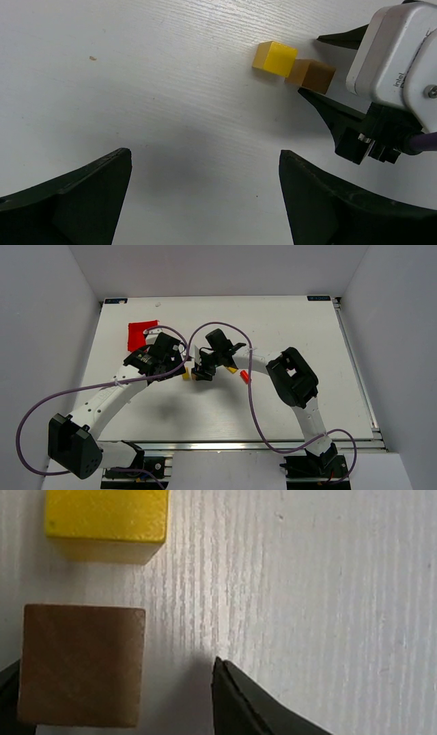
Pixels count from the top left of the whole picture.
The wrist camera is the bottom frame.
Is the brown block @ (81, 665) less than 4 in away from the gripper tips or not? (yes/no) Yes
